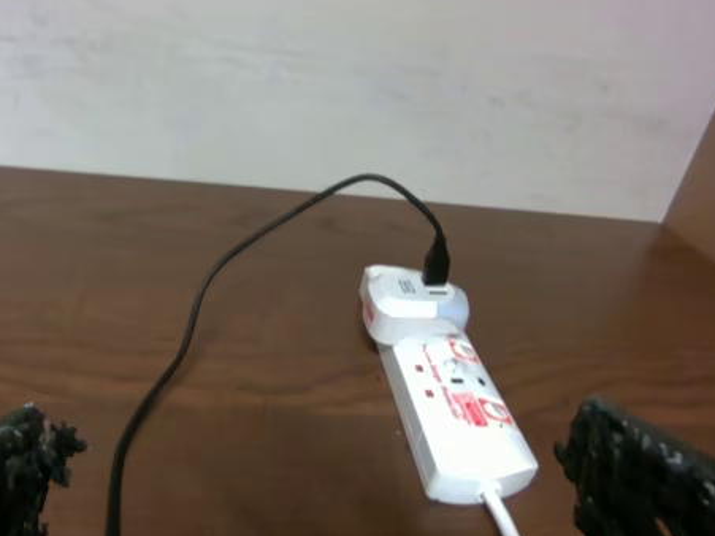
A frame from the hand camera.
The distance from the camera to the spot at (525, 275) is 0.543 metres.
Weighing the spot at (64, 229) against the spot at (405, 100) for camera distance, the nearer is the spot at (64, 229).
Relative to the camera, the spot at (351, 159) sits at a depth of 0.614 metres.
The camera depth at the spot at (298, 229) is 0.536 metres.
The spot at (677, 206) sits 0.716 metres from the camera.
Relative to the camera, the spot at (38, 245) sits at a depth of 0.422 metres.
